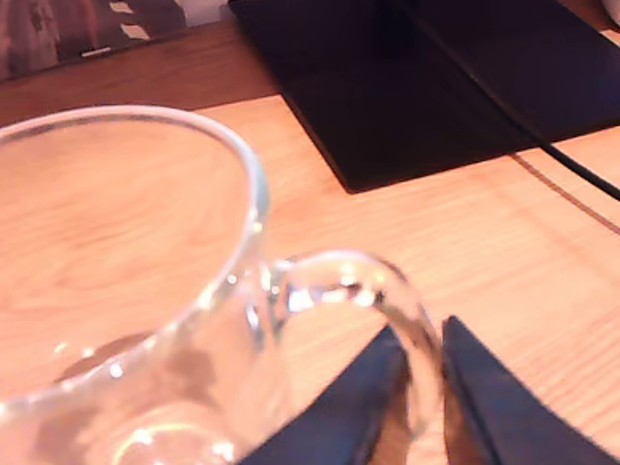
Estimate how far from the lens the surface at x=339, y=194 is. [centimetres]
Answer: 29.3 centimetres.
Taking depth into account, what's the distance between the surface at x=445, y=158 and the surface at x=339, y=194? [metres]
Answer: 0.049 metres or so.
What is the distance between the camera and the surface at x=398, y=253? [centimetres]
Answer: Its depth is about 26.6 centimetres.
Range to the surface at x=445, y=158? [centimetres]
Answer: Its depth is about 30.3 centimetres.
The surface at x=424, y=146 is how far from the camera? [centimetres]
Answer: Around 30.9 centimetres.
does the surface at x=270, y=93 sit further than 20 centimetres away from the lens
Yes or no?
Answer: yes
